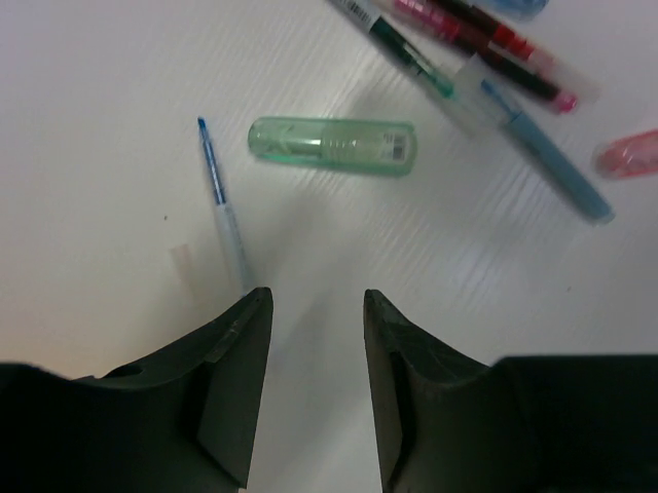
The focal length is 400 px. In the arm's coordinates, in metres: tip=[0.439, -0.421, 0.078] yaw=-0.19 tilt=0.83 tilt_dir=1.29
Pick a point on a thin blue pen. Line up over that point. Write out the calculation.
Thin blue pen: pixel (224, 216)
Where the gripper would land: (309, 274)
Error right in the picture ≈ -0.044 m
Error up in the picture ≈ 0.031 m
Picture right, in the arm's axes = (cos(yaw), sin(yaw)) = (cos(-0.19), sin(-0.19)) = (0.982, -0.189)
Picture up, in the arm's axes = (-sin(yaw), cos(yaw)) = (0.189, 0.982)
Move = error right × picture right + error up × picture up = -0.044 × (0.982, -0.189) + 0.031 × (0.189, 0.982) = (-0.037, 0.039) m
New position = tip + move = (0.439, -0.421) + (-0.037, 0.039) = (0.402, -0.382) m
Distance to move = √((-0.037)² + 0.039²) = 0.054 m
Already lined up (within 0.02 m)? 0.054 ≥ 0.02, so no
